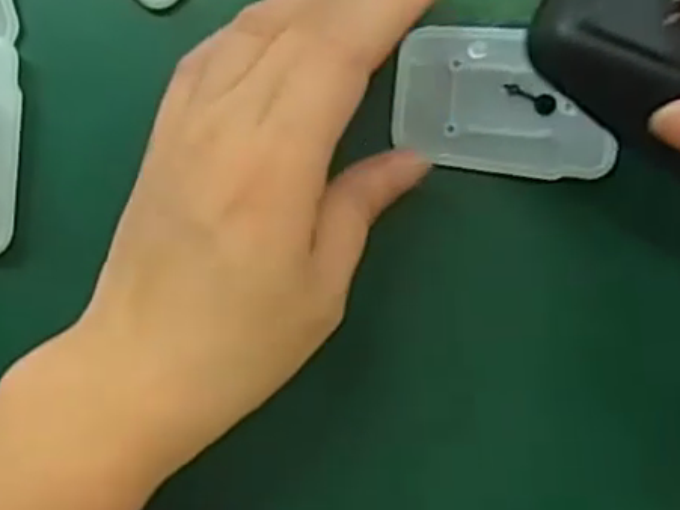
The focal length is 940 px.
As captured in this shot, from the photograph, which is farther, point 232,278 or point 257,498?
point 257,498

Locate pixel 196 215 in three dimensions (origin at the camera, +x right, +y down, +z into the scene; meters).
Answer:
(-0.036, -0.010, 0.233)

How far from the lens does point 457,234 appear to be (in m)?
0.314

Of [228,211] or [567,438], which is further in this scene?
[567,438]

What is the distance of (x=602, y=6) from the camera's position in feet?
0.761

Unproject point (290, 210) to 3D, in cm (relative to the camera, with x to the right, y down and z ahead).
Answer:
(-1.3, -1.1, 23.5)

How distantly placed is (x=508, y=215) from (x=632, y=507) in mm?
103

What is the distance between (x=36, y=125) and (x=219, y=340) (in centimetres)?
10.6

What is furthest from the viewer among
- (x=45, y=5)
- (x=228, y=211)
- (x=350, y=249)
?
(x=45, y=5)

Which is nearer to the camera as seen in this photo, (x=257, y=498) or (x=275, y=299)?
(x=275, y=299)

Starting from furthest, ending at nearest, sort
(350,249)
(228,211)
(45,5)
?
(45,5) > (350,249) > (228,211)

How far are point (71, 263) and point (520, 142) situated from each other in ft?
0.485

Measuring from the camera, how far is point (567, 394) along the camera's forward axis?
316 millimetres

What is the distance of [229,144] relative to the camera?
0.235 metres

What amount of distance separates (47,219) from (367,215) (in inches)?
4.19

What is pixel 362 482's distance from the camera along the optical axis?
1.032 ft

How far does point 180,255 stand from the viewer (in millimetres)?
232

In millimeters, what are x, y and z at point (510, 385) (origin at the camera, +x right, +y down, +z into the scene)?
(57, 44, 319)

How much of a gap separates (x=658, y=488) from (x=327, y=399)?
0.361ft

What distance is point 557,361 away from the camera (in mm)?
316

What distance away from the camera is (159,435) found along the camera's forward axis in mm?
241

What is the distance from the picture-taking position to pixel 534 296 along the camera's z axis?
1.035 feet

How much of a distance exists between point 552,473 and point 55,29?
218 mm
